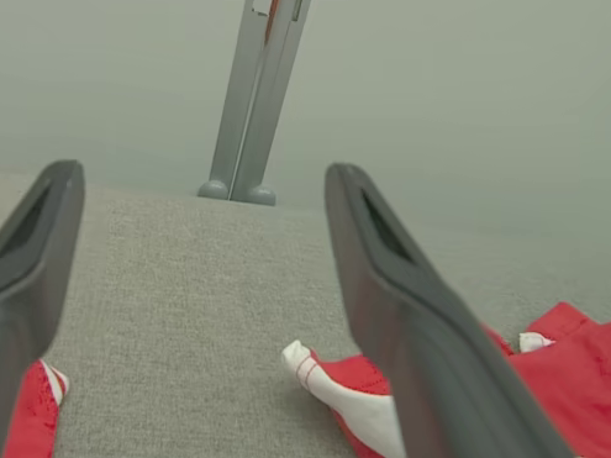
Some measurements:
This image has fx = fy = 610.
> In the actual world, the surface at [363, 252] is how far from the surface at [59, 10] in centimeters?
67.3 cm
> which is nearer, the surface at [527, 264] or the surface at [328, 362]
the surface at [328, 362]
> How far off is the surface at [291, 448] from whoever took this picture in centimeters?
28.7 cm
